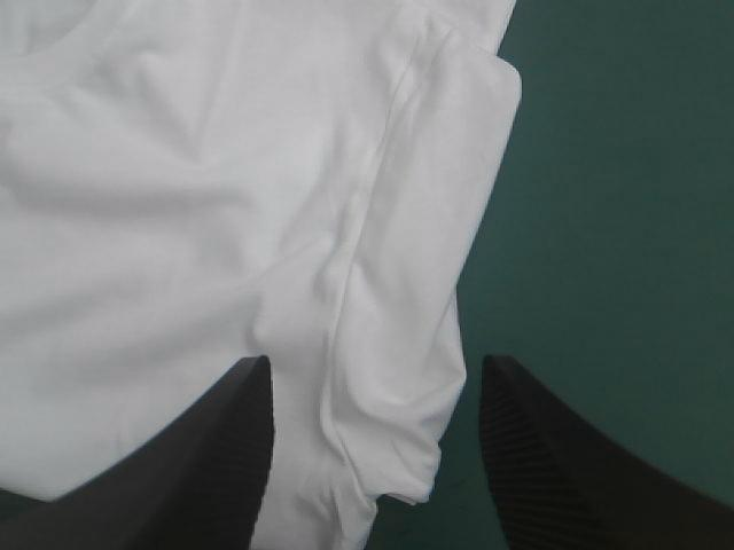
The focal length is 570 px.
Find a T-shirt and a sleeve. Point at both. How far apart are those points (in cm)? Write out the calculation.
T-shirt: at (241, 178), depth ~ 28.7 cm
Sleeve: at (396, 383), depth ~ 26.1 cm
Gap in the image plane ~ 12.4 cm
Depth gap = 28.7 - 26.1 = 2.6 cm
Distance = sqrt(gap in the image plane**2 + depth gap**2) = sqrt(12.4**2 + 2.6**2) = 12.7 cm
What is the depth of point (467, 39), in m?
0.291
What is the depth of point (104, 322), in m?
0.279
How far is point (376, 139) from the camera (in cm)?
28.7
